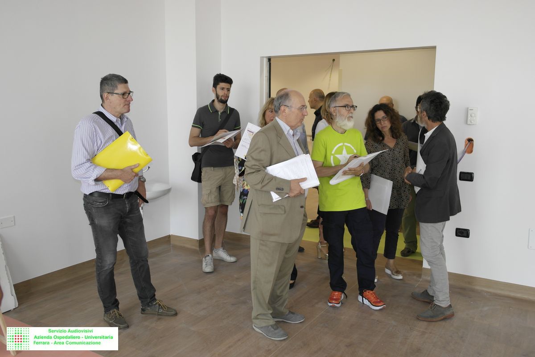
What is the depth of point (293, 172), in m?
2.970
